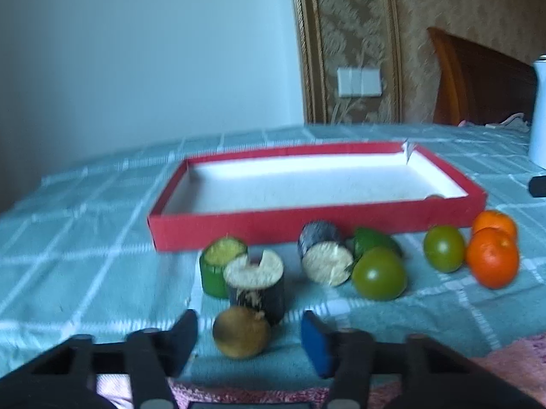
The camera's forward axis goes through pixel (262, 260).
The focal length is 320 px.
Input: What are the coordinates, in cm, of the dark cut cylinder in a camera-centered frame with axes x forward, y right, z down?
Output: [16.7, 0.3, 2.5]
